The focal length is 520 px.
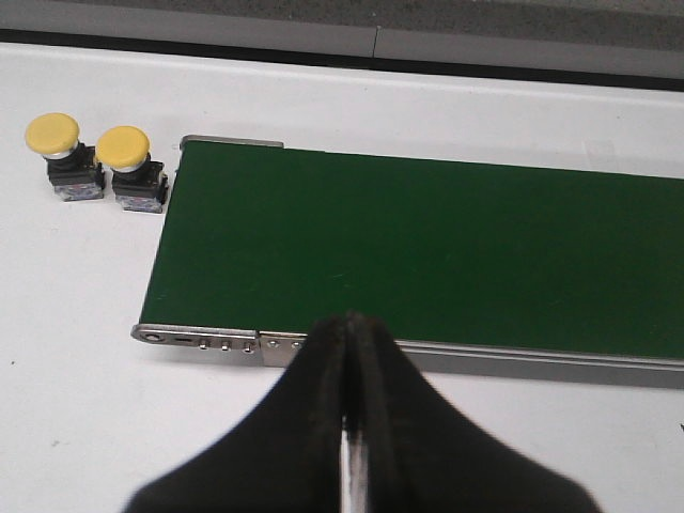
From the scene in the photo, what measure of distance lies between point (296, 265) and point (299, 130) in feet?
0.609

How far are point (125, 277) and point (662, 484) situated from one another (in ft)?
1.430

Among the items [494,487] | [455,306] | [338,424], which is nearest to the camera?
[494,487]

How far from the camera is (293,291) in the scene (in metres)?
0.362

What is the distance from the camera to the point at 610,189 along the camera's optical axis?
1.394 ft

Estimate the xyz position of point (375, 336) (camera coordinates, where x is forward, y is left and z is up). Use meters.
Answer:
(0.107, -0.007, -0.021)

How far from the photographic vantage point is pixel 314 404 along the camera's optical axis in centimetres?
8.2

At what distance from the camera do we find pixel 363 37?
53.8 centimetres

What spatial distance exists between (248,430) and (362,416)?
2.1cm

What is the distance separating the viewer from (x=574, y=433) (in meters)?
0.399

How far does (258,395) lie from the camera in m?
0.392

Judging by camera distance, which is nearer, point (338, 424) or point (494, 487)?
point (494, 487)

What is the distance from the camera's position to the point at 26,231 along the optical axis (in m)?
0.436

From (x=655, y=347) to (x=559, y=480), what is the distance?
35.6 cm

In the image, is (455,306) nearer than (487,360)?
Yes

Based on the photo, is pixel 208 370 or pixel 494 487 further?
pixel 208 370

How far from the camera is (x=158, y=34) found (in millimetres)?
544

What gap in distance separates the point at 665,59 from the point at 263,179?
0.451m

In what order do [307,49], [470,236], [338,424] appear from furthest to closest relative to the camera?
[307,49] > [470,236] > [338,424]

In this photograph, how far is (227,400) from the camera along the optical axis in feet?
1.282

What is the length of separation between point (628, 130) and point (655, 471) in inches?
12.88

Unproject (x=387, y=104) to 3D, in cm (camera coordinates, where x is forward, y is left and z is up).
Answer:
(53.8, -4.6, 13.2)

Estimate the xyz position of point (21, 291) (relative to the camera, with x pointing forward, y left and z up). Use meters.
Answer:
(0.411, 0.250, -0.045)
